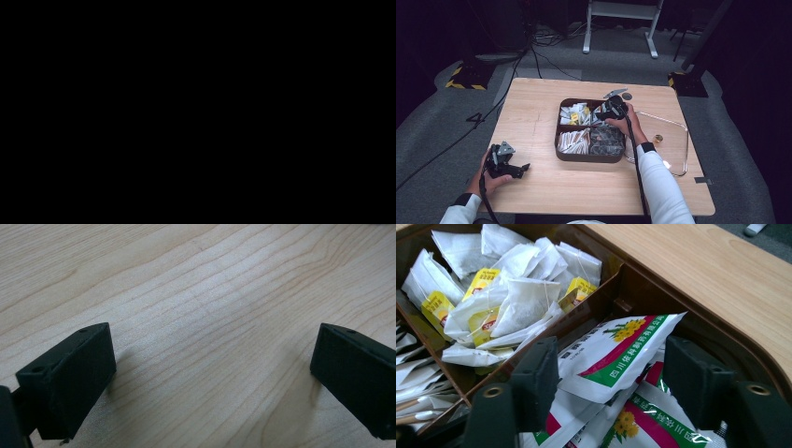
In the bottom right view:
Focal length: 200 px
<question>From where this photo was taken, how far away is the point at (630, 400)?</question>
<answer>11.3 centimeters</answer>
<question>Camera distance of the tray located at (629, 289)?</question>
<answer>14.9 centimeters</answer>
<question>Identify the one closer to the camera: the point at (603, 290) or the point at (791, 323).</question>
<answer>the point at (603, 290)</answer>
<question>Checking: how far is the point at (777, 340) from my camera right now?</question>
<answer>17.9 centimeters</answer>
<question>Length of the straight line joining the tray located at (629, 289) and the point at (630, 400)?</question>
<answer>7.9 centimeters</answer>
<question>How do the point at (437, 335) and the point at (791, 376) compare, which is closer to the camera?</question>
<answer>the point at (437, 335)</answer>
